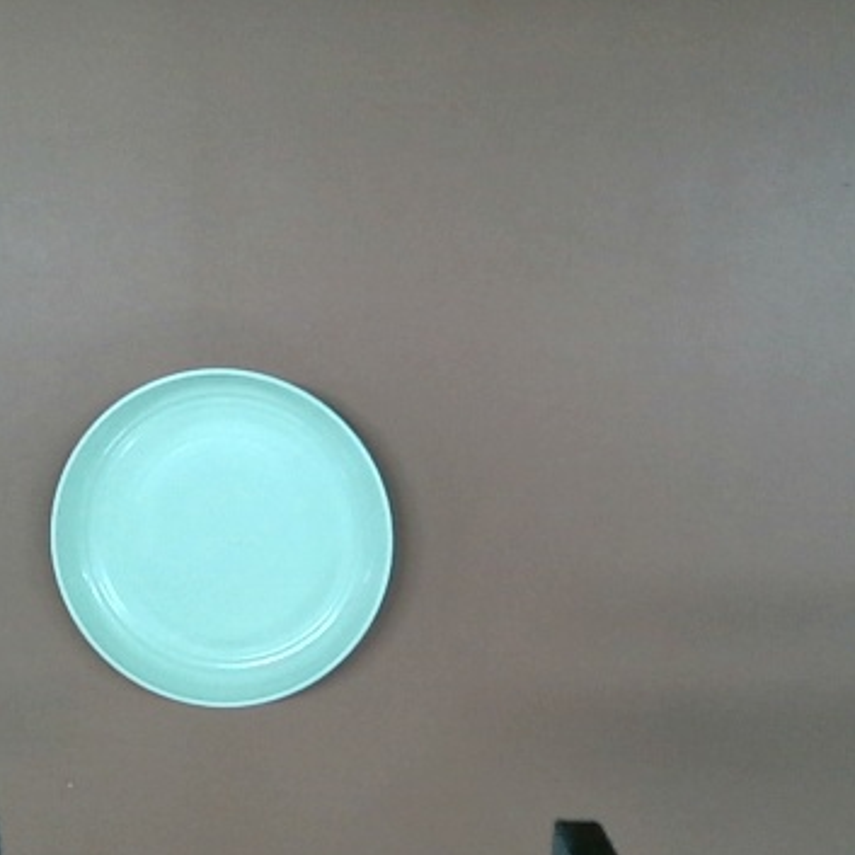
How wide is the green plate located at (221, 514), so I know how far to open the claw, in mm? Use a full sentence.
The physical width of the green plate located at (221, 514) comes out to 199mm.
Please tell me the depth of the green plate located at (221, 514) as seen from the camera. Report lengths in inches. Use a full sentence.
The camera is separated from the green plate located at (221, 514) by 22.2in.
